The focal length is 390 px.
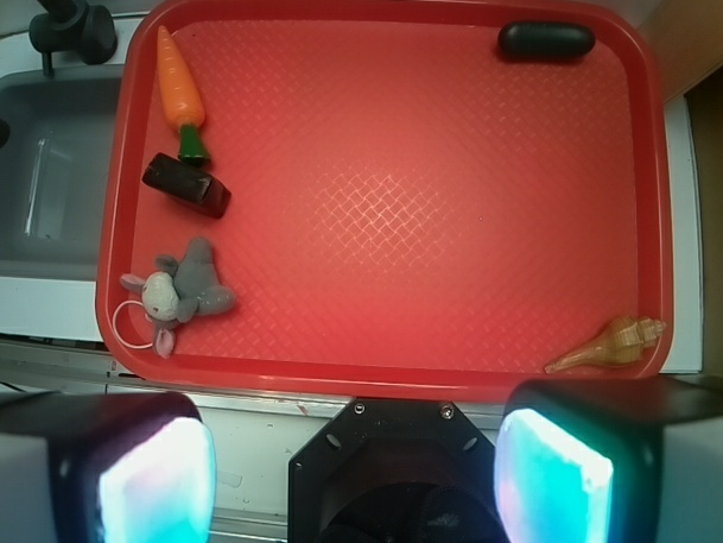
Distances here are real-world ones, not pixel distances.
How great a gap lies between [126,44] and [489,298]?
0.370m

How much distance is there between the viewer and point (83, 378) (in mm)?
285

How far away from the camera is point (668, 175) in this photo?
11.22 inches

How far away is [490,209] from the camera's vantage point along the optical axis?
0.958 ft

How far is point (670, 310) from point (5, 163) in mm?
560

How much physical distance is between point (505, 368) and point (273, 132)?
246 mm

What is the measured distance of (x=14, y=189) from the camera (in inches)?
12.34

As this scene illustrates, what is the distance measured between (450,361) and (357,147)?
17.2 centimetres

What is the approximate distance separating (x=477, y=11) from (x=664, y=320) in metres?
0.268

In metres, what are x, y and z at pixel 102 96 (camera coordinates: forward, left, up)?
(0.321, 0.228, 0.155)

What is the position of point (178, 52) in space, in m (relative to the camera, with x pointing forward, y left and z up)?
(0.288, 0.141, 0.170)

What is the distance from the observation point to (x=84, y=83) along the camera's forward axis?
0.321m

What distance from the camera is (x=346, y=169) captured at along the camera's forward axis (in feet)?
0.965

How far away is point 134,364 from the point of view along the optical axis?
0.883 ft

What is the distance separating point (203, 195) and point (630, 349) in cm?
30.9

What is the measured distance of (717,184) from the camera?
11.27 inches

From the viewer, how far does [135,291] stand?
27.4 centimetres

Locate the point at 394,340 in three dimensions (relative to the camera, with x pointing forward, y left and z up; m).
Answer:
(0.283, -0.024, -0.049)
